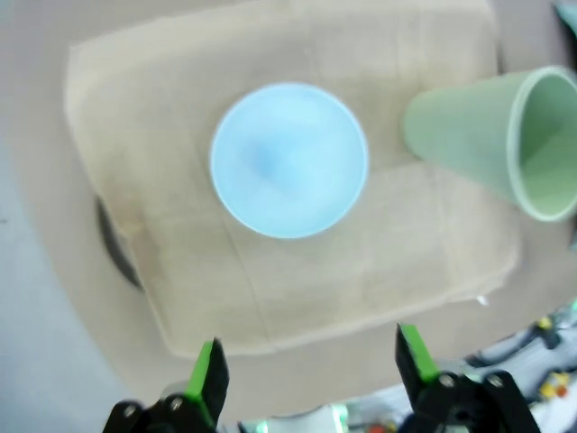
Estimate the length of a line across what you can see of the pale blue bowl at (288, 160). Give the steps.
Real size ≈ 12.5 cm
Opposite edges: (210, 161), (367, 161)
Size in the image = 367 - 210 = 157 px
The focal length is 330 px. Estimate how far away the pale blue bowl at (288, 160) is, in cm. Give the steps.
Distance = focal length × real size / size in the image = 330 × 12.5 / 157 = 26.3 cm
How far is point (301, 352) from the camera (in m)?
0.373
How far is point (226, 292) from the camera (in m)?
0.313
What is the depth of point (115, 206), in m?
0.270
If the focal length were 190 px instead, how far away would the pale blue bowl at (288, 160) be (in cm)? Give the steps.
Distance = focal length × real size / size in the image = 190 × 12.5 / 157 = 15.1 cm
